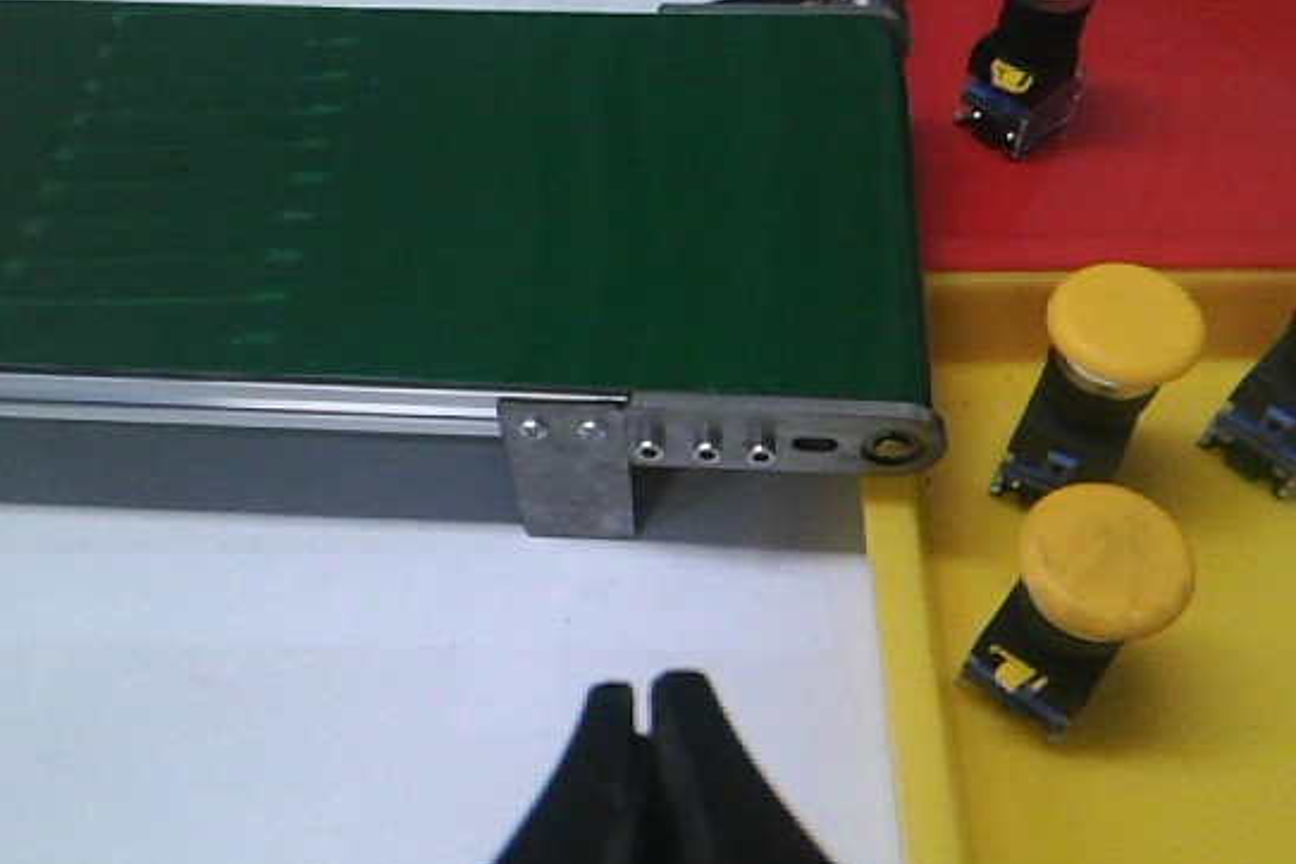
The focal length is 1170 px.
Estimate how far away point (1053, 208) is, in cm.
42.0
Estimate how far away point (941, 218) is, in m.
0.420
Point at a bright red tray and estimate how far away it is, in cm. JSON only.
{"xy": [1244, 130], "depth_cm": 43.9}
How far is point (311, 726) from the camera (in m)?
0.328
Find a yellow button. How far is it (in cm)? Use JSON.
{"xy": [1106, 562], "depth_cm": 26.3}
